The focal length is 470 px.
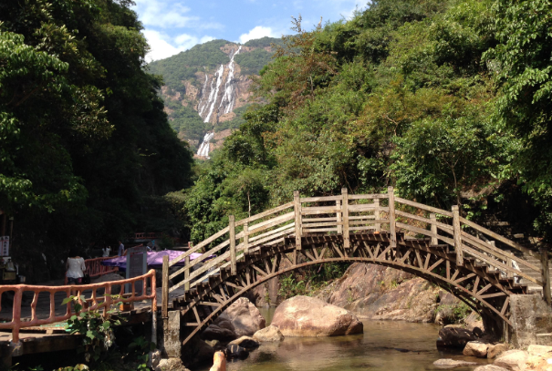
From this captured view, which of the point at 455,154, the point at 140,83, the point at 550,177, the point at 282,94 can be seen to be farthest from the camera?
the point at 282,94

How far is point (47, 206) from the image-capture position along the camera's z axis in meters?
13.8

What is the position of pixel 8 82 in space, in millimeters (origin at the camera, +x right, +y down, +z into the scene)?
(-7419, -2861, 13109)

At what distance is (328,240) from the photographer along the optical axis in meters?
13.8

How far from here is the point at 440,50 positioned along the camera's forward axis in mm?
25766

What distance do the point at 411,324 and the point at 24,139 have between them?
15299mm

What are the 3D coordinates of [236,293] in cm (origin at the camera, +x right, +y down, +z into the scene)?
(-112, 306, 1345)

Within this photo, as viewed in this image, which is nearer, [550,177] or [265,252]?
[550,177]

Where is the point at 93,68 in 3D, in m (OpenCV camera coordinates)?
(-7.12, -4.55, 18.42)

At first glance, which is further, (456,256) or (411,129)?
(411,129)

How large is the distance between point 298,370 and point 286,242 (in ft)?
11.5

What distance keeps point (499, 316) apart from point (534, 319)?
925mm

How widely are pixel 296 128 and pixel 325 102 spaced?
2.53m

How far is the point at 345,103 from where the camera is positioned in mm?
26641

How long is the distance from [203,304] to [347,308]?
10.6 m

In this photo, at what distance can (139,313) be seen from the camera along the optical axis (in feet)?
39.3

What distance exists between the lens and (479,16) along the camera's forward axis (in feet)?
78.4

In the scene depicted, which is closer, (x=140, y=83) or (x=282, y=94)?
(x=140, y=83)

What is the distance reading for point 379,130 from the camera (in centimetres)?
2233

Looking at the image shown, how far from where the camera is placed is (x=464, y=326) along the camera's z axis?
16.6 m

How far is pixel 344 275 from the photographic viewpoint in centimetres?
2467

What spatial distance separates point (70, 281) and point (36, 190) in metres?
3.07

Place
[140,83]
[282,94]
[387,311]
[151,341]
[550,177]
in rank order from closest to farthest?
[550,177]
[151,341]
[387,311]
[140,83]
[282,94]
